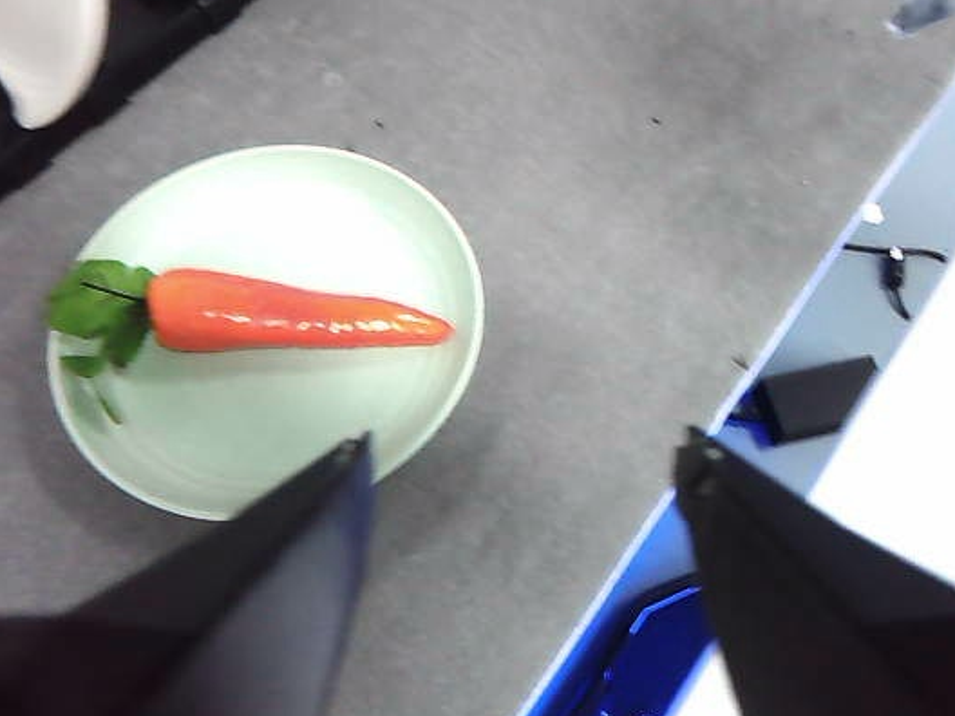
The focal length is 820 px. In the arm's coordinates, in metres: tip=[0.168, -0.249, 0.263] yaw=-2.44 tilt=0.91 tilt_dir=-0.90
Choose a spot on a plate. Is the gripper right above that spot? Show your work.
Plate: pixel (217, 425)
Where the gripper would land: (504, 668)
Gap right in the image ≈ -0.136 m
Gap up in the image ≈ 0.102 m
Image right, in the arm's axes = (cos(yaw), sin(yaw)) = (cos(-2.44), sin(-2.44)) = (-0.764, -0.645)
Image up, in the arm's axes = (-sin(yaw), cos(yaw)) = (0.645, -0.764)
Move = gap right × image right + gap up × image up = -0.136 × (-0.764, -0.645) + 0.102 × (0.645, -0.764) = (0.170, 0.010) m
New position = tip + move = (0.168, -0.249) + (0.170, 0.010) = (0.338, -0.239) m
Distance to move = √(0.170² + 0.010²) = 0.170 m
Lined up (within 0.02 m)? 0.170 ≥ 0.02, so no
